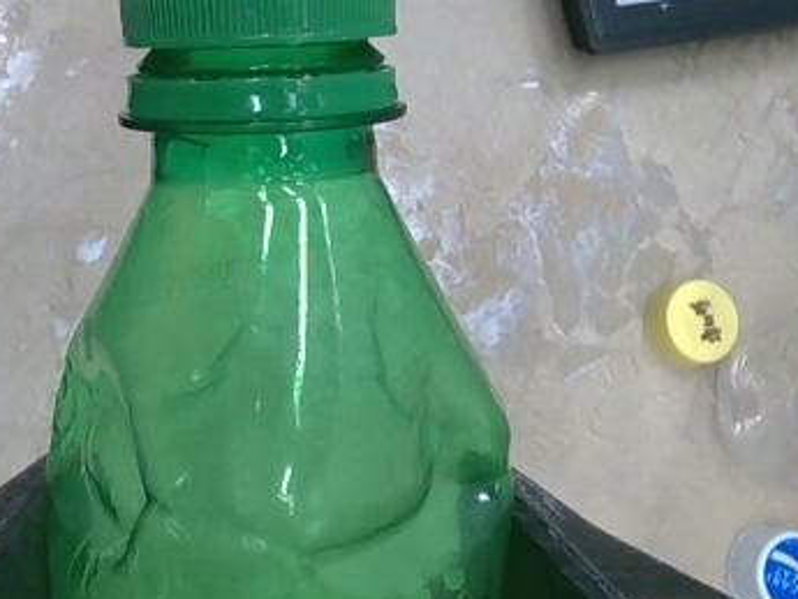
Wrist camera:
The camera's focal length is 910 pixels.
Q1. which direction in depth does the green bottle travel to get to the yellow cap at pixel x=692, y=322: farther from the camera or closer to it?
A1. farther

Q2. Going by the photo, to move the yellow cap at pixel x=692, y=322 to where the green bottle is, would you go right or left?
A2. left

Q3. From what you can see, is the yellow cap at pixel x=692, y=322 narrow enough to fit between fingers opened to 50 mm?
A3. Yep

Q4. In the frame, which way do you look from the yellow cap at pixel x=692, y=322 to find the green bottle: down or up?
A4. down

